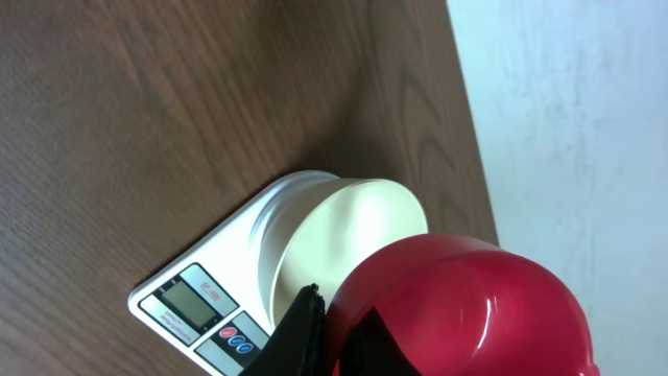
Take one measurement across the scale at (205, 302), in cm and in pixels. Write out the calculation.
Actual size ≈ 23.2 cm
Edge pixels: (170, 343), (385, 180)
Size in pixels = √((385 - 170)² + (343 - 180)²) = 270 px
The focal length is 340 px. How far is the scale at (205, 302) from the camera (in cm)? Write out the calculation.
Distance = focal length × actual size / size in pixels = 340 × 23.2 / 270 = 29.2 cm
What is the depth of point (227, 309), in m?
0.31
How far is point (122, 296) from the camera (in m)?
0.27
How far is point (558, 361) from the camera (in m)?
0.11
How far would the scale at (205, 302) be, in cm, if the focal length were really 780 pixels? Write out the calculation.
Distance = focal length × actual size / size in pixels = 780 × 23.2 / 270 = 67.0 cm
